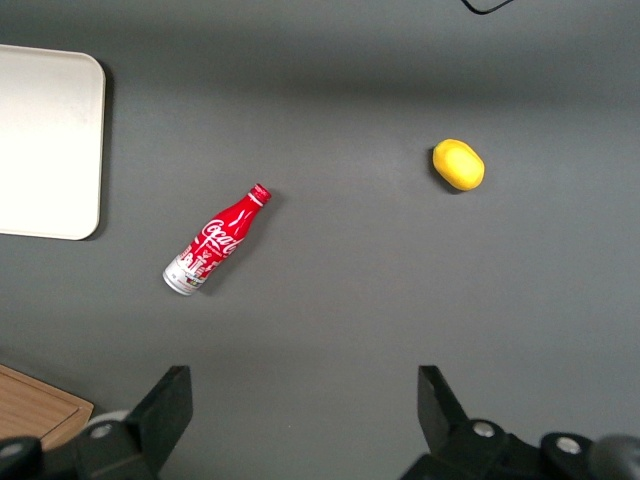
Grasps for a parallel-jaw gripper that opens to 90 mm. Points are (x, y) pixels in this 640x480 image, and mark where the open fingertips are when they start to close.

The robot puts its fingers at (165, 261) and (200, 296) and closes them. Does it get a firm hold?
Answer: No

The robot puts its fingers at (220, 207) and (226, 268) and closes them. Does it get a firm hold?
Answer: Yes

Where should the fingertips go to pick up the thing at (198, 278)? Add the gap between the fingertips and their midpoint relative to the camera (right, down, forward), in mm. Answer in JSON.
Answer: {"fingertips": [[203, 220], [239, 255]], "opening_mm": 72, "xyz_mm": [-150, -4, 563]}

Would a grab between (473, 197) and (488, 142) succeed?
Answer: No

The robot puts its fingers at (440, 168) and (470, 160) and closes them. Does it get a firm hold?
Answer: No

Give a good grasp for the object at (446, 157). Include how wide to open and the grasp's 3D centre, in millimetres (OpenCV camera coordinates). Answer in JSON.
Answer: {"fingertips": [[432, 181], [479, 150]], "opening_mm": 83, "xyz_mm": [191, -109, 561]}

